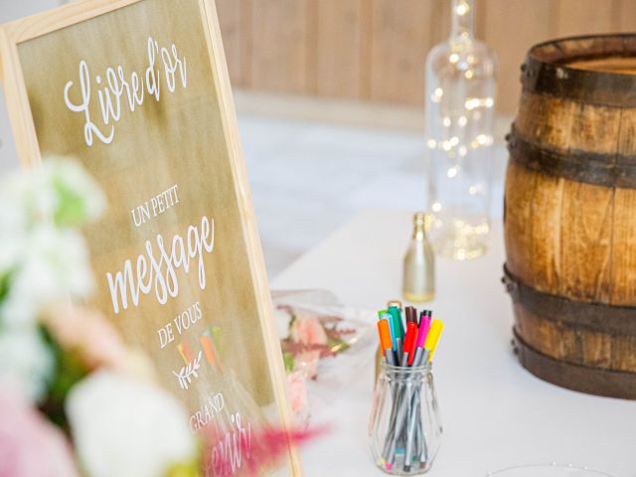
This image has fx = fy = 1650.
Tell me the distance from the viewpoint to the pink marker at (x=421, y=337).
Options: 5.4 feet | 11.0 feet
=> 5.4 feet
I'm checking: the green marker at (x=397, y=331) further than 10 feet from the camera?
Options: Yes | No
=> No
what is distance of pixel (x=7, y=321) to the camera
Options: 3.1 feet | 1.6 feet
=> 3.1 feet
